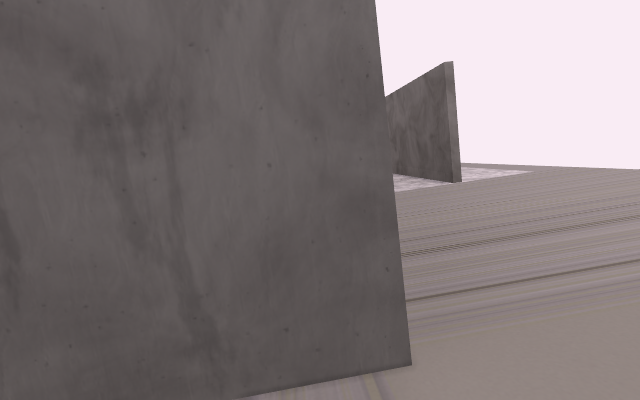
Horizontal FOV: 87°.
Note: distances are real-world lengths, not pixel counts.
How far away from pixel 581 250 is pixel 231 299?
2.084 m

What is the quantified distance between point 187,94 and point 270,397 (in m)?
1.016

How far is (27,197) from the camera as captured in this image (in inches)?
39.48

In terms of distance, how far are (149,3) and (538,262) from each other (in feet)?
7.230

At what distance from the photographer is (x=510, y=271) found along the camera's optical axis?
73.79 inches

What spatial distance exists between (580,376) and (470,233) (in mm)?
1689

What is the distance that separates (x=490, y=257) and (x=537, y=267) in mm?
277

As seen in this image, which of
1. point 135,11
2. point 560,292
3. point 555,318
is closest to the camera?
point 135,11

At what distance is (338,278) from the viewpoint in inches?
44.70

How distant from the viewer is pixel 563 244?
7.126ft

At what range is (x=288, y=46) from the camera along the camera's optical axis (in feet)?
3.361

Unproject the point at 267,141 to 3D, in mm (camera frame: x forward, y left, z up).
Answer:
(1054, 164, 182)

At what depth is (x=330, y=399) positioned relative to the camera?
1.093m

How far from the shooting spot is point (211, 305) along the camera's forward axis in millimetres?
1102

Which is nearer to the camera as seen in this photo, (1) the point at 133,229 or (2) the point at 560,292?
(1) the point at 133,229

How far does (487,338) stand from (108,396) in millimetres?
1356

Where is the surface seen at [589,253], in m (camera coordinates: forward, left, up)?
(1.976, -1.576, -0.313)

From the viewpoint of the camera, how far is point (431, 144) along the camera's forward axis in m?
6.093

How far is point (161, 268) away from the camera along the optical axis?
1.070 meters

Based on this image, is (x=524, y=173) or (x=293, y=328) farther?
(x=524, y=173)

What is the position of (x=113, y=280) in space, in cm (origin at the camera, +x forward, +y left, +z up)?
(106.0, 64.8, -25.2)

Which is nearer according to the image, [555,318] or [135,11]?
[135,11]

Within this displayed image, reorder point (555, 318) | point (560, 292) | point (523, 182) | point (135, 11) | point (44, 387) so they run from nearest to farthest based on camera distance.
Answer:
point (135, 11), point (44, 387), point (555, 318), point (560, 292), point (523, 182)
